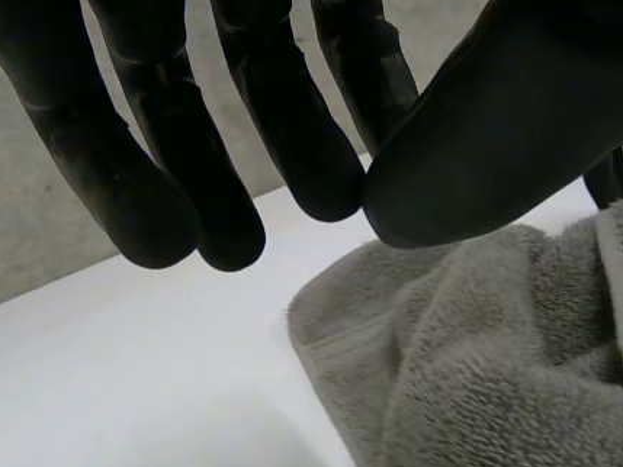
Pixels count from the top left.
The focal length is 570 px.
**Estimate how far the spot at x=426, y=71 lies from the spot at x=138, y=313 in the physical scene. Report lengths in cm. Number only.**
55.7

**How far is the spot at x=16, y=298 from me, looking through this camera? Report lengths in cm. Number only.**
64.4

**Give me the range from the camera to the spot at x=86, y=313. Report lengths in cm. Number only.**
52.1

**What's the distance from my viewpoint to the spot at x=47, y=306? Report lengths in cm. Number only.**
57.4

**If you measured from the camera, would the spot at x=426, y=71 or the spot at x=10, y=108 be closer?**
spot at x=10, y=108

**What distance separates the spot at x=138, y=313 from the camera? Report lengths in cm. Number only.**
48.4

